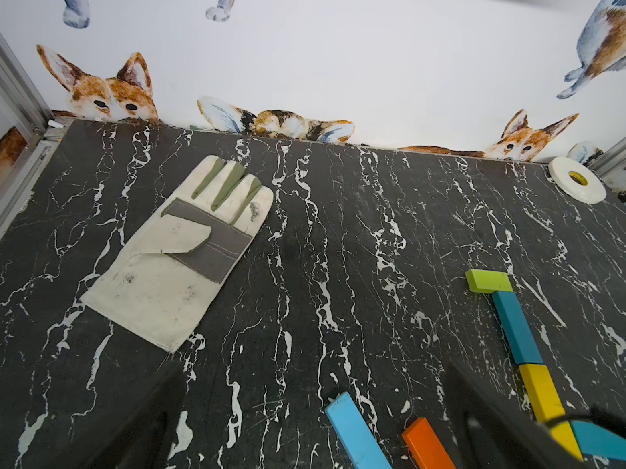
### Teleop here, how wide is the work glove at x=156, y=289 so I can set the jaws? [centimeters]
13.3 cm

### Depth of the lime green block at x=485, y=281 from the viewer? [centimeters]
39.8 cm

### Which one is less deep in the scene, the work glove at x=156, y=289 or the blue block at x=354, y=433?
the blue block

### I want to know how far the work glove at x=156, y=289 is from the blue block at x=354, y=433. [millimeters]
261 mm

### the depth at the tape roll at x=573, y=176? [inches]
23.8 in

